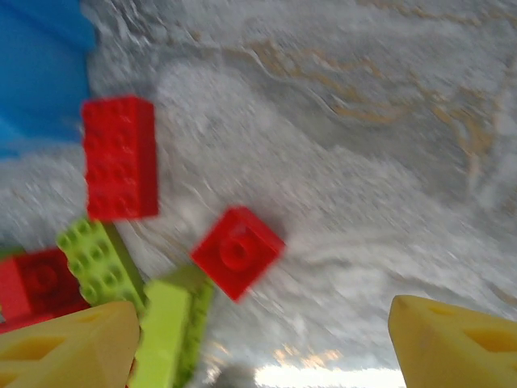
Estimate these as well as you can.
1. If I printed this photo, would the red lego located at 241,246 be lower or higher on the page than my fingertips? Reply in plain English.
In the photo, the red lego located at 241,246 appears higher than the fingertips.
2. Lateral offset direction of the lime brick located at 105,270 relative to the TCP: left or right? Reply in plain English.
Compared with the jaws, the lime brick located at 105,270 is off to the left.
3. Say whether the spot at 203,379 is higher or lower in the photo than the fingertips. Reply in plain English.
The spot at 203,379 is lower in the photo.
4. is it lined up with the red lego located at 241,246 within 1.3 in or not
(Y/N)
Y.
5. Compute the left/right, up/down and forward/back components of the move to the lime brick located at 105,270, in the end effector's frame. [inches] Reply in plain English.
In the end effector's own frame, reaching the lime brick located at 105,270 takes a move of 3.4 in left, 1.6 in down and 2.8 in forward.
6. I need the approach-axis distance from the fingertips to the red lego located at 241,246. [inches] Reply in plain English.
Measured along the approach axis, the fingertips are short of the red lego located at 241,246 by 2.0 in.
